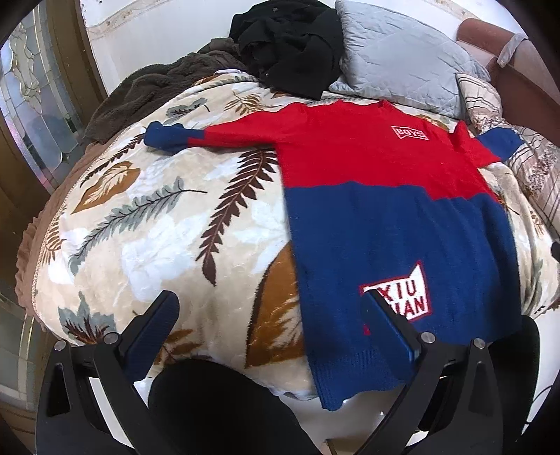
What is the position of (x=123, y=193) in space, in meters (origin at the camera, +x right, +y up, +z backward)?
(-0.238, 0.057, -0.288)

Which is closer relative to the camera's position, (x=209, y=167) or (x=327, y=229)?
(x=327, y=229)

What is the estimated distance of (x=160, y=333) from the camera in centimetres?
8.3

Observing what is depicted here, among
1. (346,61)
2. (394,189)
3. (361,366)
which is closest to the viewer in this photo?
(361,366)

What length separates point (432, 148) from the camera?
311 millimetres

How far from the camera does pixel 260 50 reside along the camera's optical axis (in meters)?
0.481

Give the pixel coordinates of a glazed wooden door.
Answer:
(31, 105)

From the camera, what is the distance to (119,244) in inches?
8.81

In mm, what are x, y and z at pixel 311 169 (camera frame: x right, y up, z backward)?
(55, 76, -269)

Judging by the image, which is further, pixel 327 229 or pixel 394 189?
pixel 394 189

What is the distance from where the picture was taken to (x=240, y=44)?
0.491m

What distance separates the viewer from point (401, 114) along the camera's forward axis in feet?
1.243

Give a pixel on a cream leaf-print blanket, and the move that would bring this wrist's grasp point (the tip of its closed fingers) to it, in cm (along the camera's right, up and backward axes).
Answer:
(147, 224), offset (-15.3, 4.0, -10.8)

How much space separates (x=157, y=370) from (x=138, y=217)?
190mm

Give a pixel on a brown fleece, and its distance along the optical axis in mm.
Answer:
(140, 91), 484 mm

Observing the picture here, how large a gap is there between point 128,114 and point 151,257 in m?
0.554

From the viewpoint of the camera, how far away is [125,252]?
21.6 cm

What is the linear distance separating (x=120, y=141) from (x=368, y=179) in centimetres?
58.4

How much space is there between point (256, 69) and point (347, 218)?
23.19 inches

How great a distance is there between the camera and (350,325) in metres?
0.156
